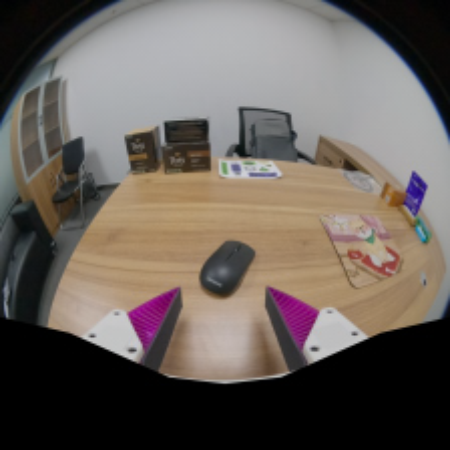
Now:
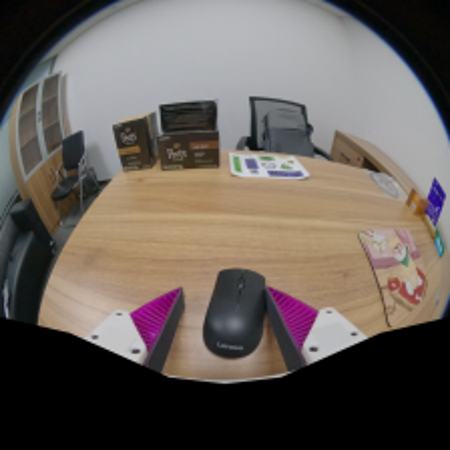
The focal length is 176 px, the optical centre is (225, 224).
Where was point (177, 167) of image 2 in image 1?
[177, 171]
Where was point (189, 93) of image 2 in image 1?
[184, 103]
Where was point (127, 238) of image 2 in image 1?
[143, 220]
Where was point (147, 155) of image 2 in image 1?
[153, 161]
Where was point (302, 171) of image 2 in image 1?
[276, 172]
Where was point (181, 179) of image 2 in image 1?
[181, 180]
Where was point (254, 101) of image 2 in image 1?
[242, 111]
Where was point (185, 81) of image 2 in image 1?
[180, 92]
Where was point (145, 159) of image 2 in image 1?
[151, 164]
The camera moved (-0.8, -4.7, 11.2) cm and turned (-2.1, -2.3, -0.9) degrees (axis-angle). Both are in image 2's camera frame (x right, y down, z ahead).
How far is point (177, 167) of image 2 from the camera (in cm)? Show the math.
Match in image 1: (177, 171)
Lens distortion: small
With the camera's turn undone = (177, 171) rotated by (2.1, 2.3, 0.9) degrees = (185, 164)
Disparity in x = 185 - 177 = 8 px, too small to triangulate
Estimated depth ≈ 40.8 cm
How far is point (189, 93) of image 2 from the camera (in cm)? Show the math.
Match in image 1: (184, 103)
Lens distortion: too large to triangulate
Estimated depth ≈ 118.7 cm
